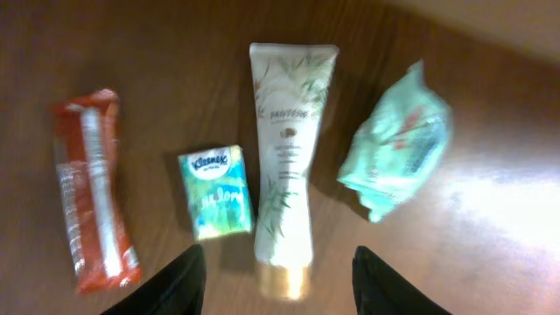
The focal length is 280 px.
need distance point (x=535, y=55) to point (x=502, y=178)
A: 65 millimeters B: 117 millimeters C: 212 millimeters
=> B
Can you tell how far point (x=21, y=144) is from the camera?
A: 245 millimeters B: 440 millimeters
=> A
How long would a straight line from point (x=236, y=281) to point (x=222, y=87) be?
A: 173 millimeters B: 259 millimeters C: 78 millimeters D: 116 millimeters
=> A
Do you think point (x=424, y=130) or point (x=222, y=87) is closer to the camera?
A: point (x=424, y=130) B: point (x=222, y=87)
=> A
